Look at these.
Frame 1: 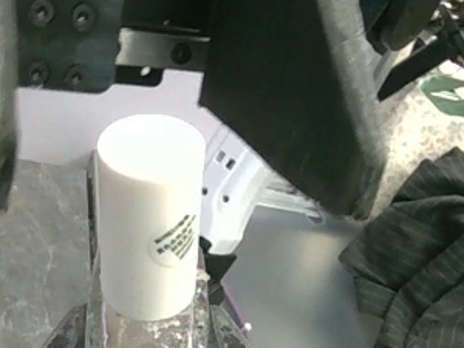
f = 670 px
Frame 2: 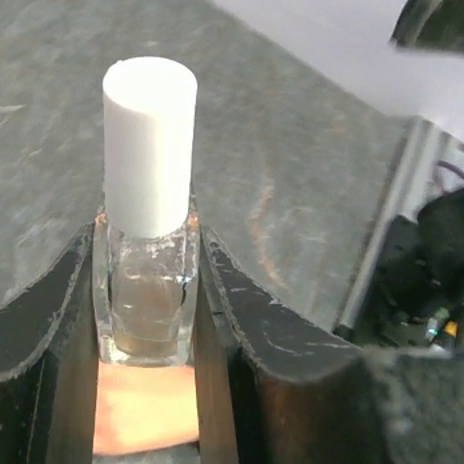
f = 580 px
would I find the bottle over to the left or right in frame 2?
Left
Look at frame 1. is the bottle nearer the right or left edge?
Left
